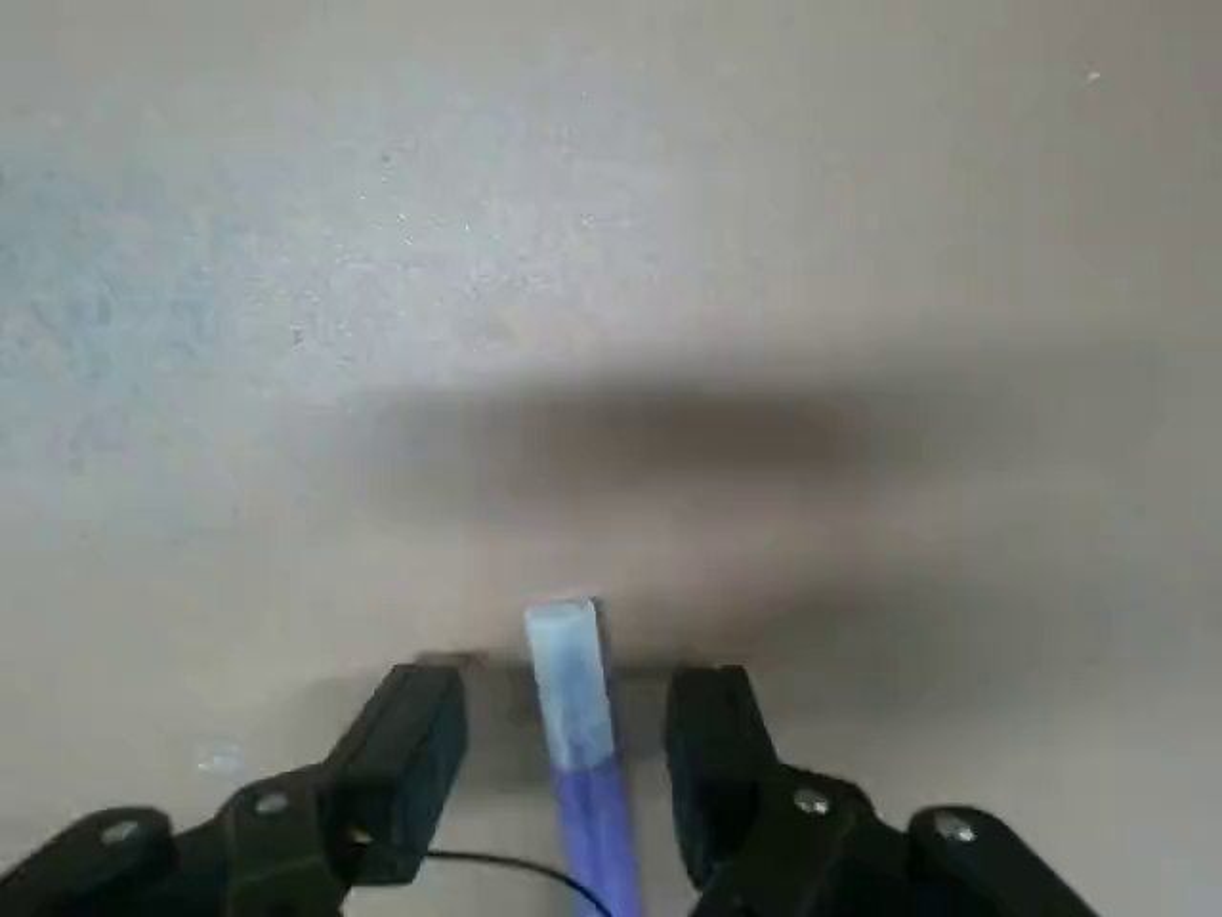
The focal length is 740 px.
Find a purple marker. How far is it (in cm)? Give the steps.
Location: (562, 629)
Opposite edges: (552, 766), (614, 756)
Size in the image = √((614 - 552)² + (766 - 756)²) = 63 px
True size ≈ 1.4 cm
Distance from the camera = focal length · true size / size in the image = 740 · 1.4 / 63 = 16.4 cm
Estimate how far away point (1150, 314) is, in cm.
15.8
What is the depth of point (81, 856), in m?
0.099
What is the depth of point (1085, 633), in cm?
16.9
